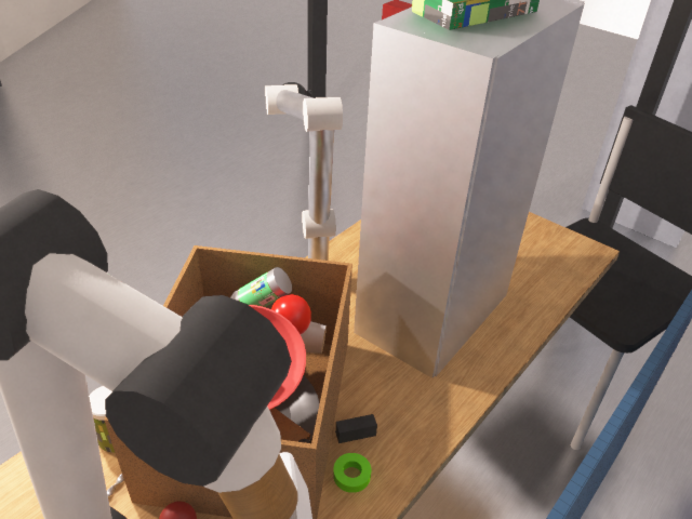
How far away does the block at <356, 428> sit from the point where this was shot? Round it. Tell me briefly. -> Estimated at 4 ft.
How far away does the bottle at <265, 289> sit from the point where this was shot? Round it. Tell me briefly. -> Estimated at 4 ft.
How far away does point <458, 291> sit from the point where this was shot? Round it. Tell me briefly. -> Estimated at 4 ft.
